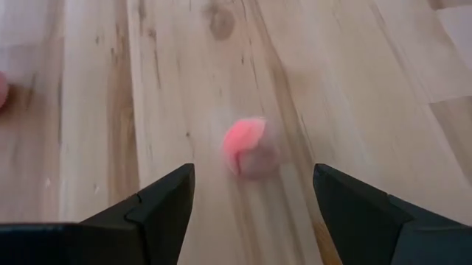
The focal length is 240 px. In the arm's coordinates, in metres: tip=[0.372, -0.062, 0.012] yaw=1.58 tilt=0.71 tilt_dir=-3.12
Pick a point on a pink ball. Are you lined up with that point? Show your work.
Pink ball: at (249, 144)
Where the gripper would land if it went straight down: (256, 184)
Offset right in the picture: about -0.004 m
Offset up in the picture: about 0.014 m
Picture right, in the arm's axes = (cos(yaw), sin(yaw)) = (cos(1.58), sin(1.58)) = (-0.009, 1.000)
Picture up, in the arm's axes = (-sin(yaw), cos(yaw)) = (-1.000, -0.009)
Move = offset right * picture right + offset up * picture up = -0.004 * (-0.009, 1.000) + 0.014 * (-1.000, -0.009) = (-0.014, -0.004) m
New position = tip + move = (0.372, -0.062) + (-0.014, -0.004) = (0.358, -0.066) m
Distance to move = sqrt((-0.014)^2 + (-0.004)^2) = 0.015 m
Lined up (within 0.02 m)? 0.015 < 0.02, so yes
